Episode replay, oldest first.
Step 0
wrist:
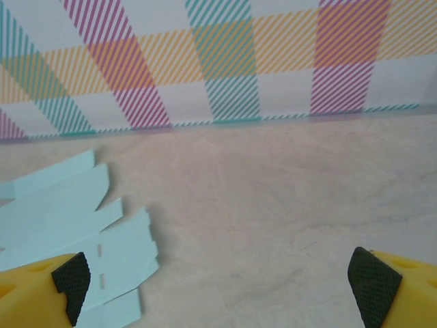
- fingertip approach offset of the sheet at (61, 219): 26.9 centimeters
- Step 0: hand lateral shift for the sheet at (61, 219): 24.4 centimeters left
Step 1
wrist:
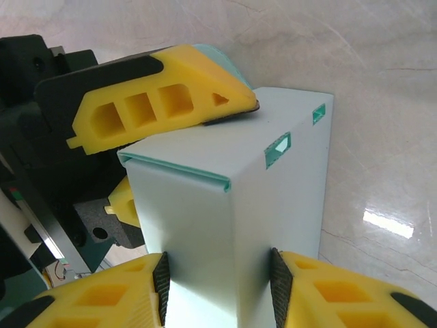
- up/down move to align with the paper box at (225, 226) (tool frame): 2.8 centimeters up
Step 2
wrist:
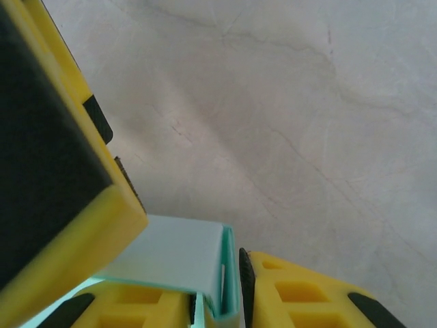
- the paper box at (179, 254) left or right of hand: Left
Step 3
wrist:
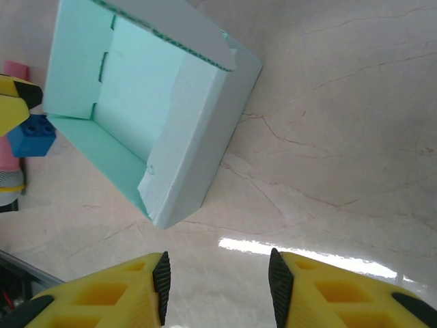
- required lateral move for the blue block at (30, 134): Left
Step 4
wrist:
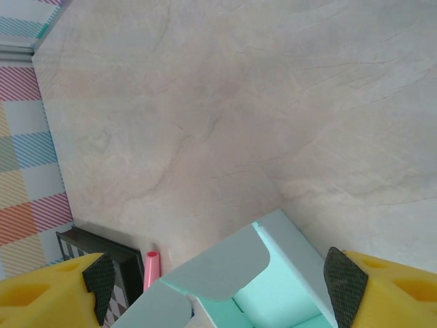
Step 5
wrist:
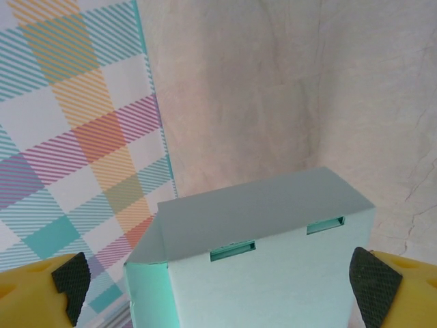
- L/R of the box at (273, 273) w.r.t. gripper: Right
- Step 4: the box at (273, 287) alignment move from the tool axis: 6.0 centimeters right; 17.3 centimeters down
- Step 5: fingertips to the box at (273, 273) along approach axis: 2.3 centimeters
